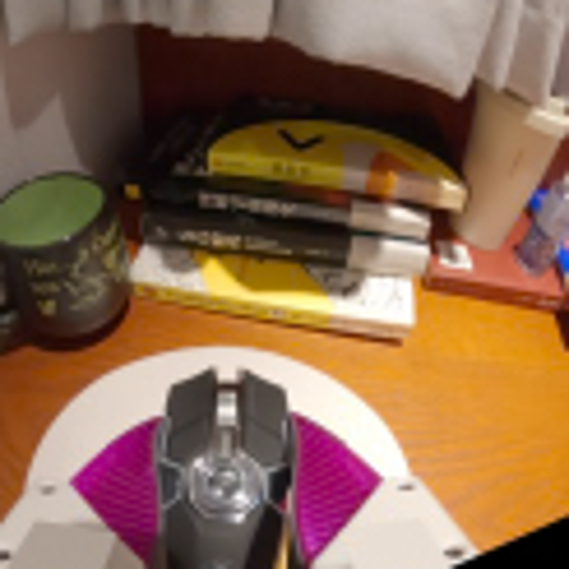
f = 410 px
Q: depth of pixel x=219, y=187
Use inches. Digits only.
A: 11.7
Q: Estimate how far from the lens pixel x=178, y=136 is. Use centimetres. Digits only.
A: 34.9
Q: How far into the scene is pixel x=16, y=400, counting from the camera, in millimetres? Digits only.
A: 224
